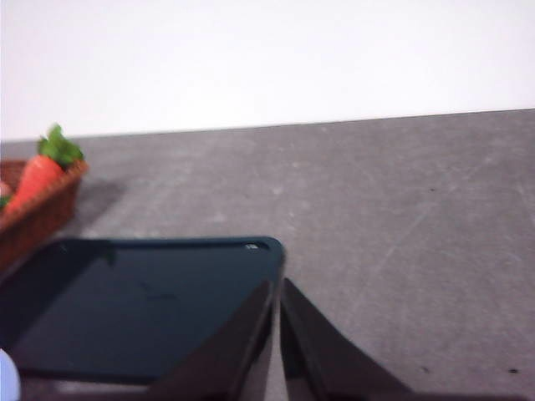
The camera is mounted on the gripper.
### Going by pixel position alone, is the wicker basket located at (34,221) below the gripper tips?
no

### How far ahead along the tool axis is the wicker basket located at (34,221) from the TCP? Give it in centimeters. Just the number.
27.0

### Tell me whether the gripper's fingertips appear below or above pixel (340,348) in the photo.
above

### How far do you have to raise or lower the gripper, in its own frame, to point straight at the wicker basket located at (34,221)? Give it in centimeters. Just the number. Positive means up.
-9.9

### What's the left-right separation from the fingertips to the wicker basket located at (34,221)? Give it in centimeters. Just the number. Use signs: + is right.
-25.9

